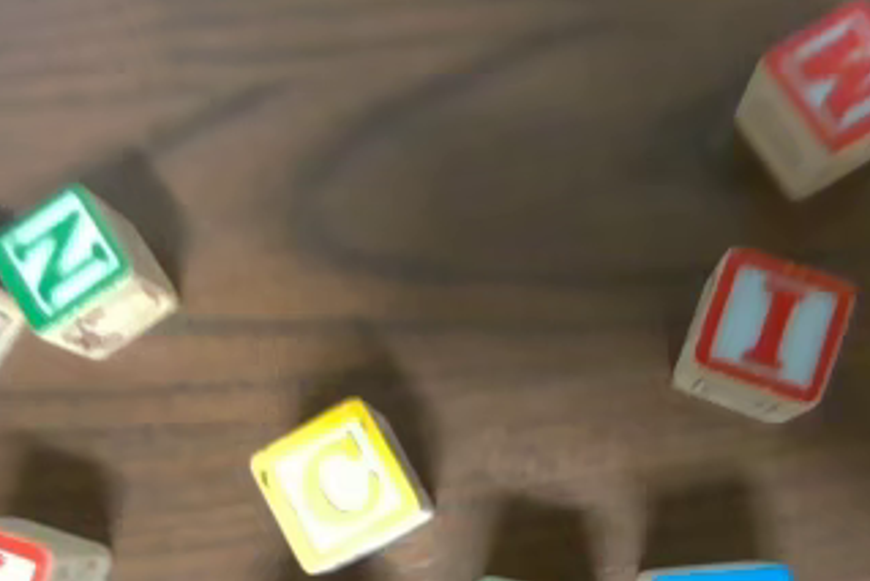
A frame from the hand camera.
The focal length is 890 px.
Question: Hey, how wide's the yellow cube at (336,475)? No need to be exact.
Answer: 31 mm.

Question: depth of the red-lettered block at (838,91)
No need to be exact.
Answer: 205 mm.

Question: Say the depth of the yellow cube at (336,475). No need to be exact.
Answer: 201 mm.

